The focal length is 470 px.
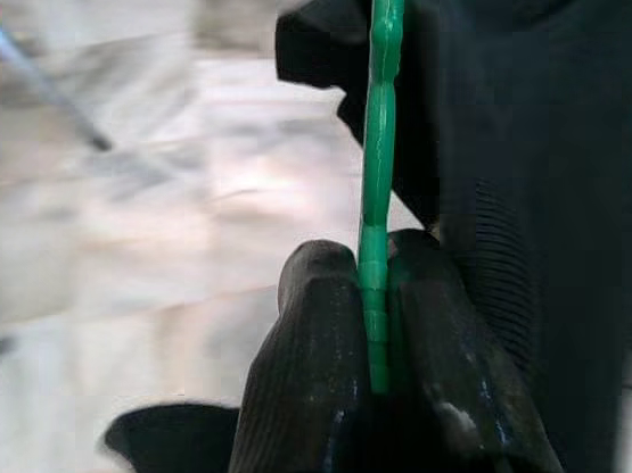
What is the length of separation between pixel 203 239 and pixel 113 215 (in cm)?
19.3

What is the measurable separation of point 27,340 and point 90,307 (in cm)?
12.7

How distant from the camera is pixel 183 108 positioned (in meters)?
0.99

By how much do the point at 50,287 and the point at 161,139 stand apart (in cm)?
35.9

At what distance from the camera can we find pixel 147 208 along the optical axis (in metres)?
0.92

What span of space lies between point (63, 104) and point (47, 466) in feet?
2.17

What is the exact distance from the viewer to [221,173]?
930 mm

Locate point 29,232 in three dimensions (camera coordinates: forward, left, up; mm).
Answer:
(920, 566, 8)

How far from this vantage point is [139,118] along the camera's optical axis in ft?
3.26

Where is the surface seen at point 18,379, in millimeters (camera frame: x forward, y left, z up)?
(847, 537, -259)

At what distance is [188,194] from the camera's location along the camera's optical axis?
3.016 ft

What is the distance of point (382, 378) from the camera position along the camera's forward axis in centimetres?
6.7

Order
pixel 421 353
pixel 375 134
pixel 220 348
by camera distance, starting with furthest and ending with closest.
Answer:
1. pixel 220 348
2. pixel 375 134
3. pixel 421 353

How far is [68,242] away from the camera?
0.91m

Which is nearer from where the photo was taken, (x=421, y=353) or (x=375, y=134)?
(x=421, y=353)

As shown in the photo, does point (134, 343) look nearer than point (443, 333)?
No

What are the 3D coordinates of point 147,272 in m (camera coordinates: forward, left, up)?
(0.875, 0.317, -0.068)

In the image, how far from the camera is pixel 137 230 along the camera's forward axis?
903 mm

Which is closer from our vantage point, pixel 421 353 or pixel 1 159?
pixel 421 353

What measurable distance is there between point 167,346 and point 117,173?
0.37m

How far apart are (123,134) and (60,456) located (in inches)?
24.51

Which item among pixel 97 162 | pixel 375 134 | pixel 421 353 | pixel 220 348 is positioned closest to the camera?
pixel 421 353

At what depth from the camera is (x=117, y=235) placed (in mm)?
903
